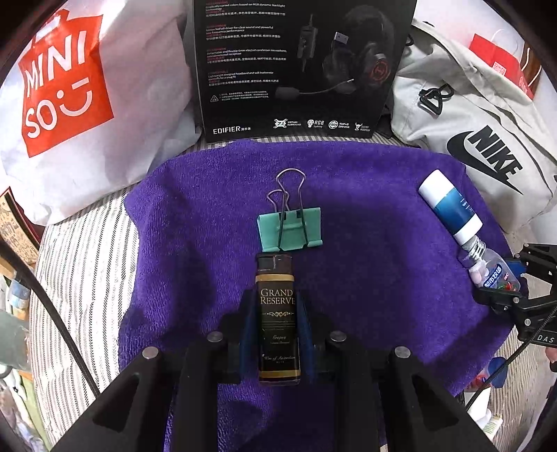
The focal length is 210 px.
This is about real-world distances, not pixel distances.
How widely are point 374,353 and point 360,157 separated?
161 millimetres

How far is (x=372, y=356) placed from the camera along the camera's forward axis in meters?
0.068

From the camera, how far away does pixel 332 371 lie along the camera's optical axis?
6.5cm

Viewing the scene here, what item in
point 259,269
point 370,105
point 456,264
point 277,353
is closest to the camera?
point 277,353

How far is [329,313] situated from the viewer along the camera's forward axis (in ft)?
0.410

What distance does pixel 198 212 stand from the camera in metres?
0.143

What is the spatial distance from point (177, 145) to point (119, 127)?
7.2 cm

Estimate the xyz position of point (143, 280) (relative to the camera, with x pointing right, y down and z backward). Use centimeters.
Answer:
(-7.0, 2.1, -9.7)

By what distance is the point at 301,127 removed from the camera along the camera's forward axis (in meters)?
0.212

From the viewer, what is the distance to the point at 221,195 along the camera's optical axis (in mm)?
151

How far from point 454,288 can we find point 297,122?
227 mm

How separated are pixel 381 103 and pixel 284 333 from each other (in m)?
0.258

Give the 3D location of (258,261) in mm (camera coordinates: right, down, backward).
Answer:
(-10, 12, -129)

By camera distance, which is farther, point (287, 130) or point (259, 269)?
point (287, 130)

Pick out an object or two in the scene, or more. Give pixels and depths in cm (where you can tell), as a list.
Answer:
- green binder clip (290,227): 13.7 cm
- black headset box (295,69): 15.0 cm
- white Miniso bag (70,104)
- dark lighter (277,320): 11.2 cm
- grey Nike bag (480,139)

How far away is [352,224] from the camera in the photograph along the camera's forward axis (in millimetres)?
160

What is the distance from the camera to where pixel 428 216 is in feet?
0.565

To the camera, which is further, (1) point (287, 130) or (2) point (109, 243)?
(1) point (287, 130)
